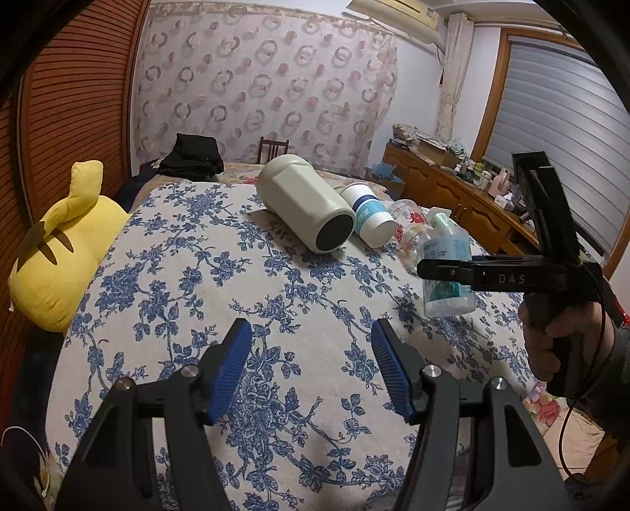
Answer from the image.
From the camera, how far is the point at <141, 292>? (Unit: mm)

187

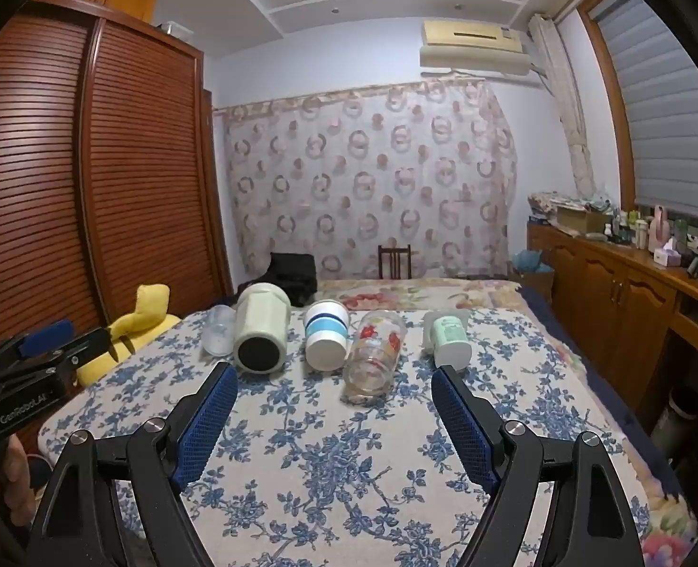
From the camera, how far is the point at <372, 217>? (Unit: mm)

2152

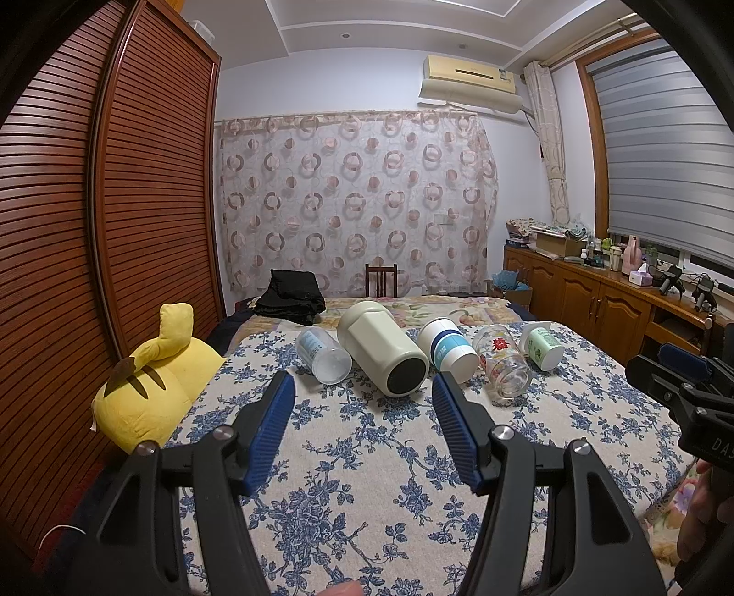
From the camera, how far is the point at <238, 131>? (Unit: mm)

1805

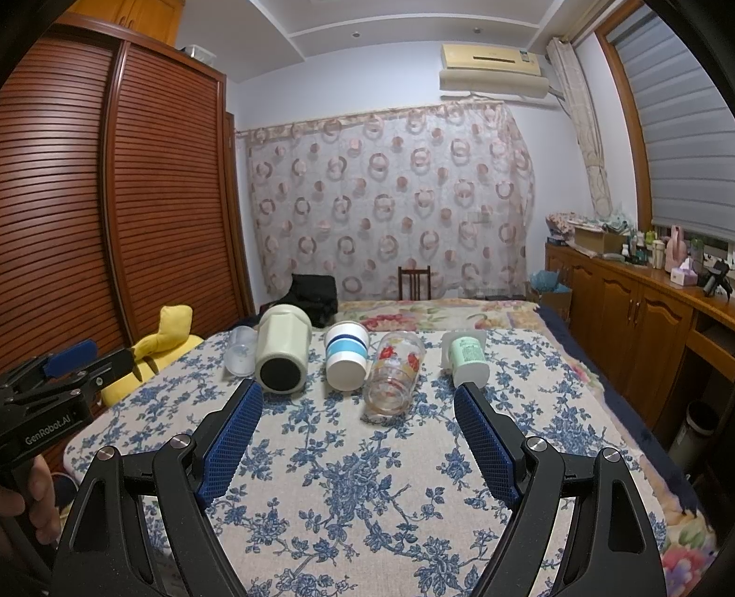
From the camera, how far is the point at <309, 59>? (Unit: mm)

1851

